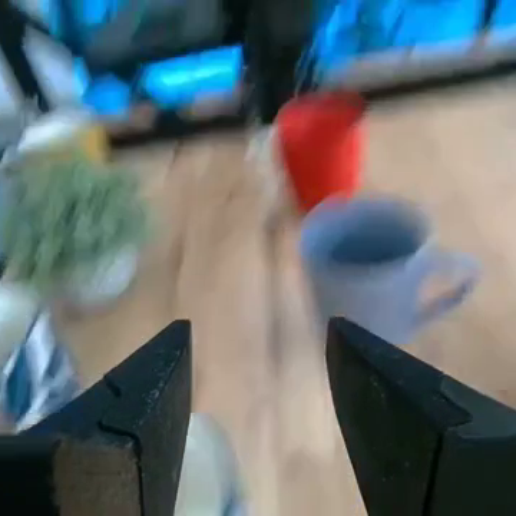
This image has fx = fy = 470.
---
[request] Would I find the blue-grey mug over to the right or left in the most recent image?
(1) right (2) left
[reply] (1)
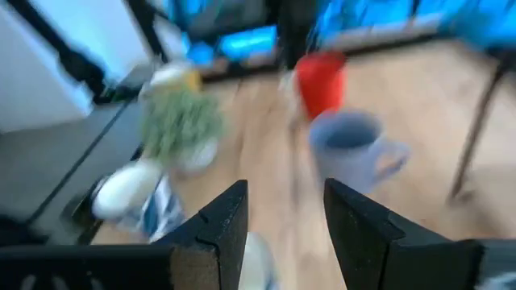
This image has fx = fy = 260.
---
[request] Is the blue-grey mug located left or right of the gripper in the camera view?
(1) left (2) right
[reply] (2)
